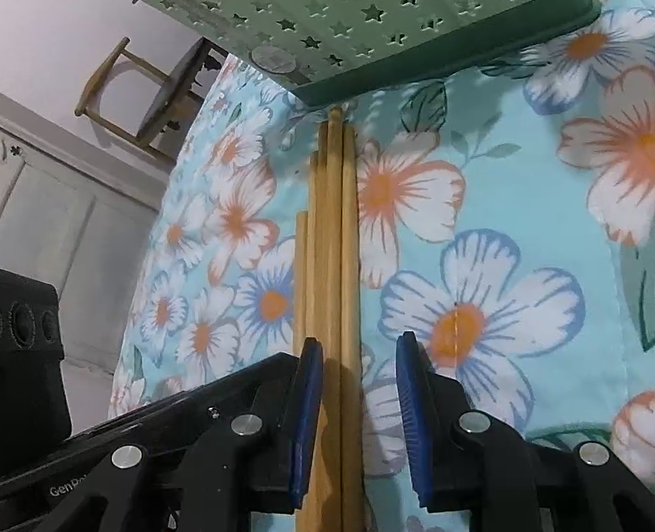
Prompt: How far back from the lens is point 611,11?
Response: Roughly 4.2 in

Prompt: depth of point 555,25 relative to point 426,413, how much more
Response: Roughly 1.6 in

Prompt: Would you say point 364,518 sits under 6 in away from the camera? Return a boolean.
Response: True

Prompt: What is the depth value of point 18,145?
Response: Roughly 51.4 in

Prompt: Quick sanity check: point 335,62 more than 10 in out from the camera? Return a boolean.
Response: False

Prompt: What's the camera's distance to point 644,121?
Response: Roughly 3.5 in

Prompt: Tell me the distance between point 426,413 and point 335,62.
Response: Roughly 6.6 in

